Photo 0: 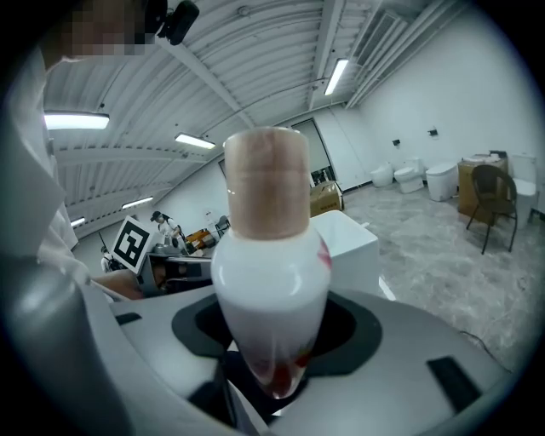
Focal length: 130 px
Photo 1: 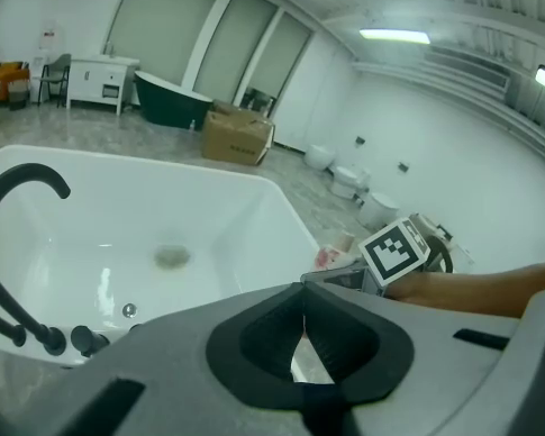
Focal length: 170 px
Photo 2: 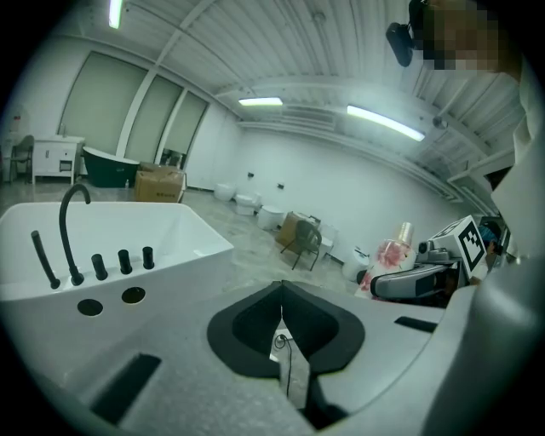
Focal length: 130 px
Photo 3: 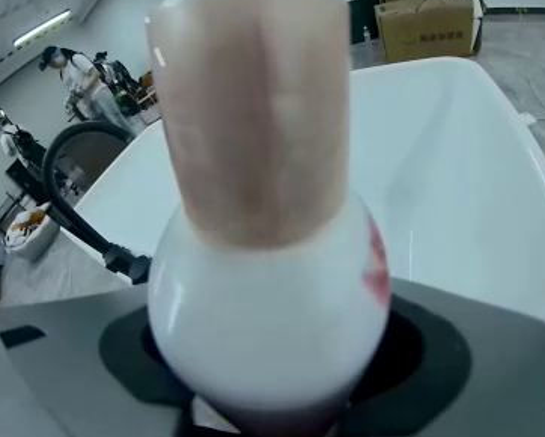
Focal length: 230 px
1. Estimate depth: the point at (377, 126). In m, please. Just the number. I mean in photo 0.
2.6
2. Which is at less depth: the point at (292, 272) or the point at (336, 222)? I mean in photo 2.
point at (292, 272)
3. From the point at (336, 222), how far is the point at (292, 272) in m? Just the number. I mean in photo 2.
1.8
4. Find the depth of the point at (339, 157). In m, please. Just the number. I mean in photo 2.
2.8
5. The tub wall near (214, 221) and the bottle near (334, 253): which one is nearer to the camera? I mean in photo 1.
bottle
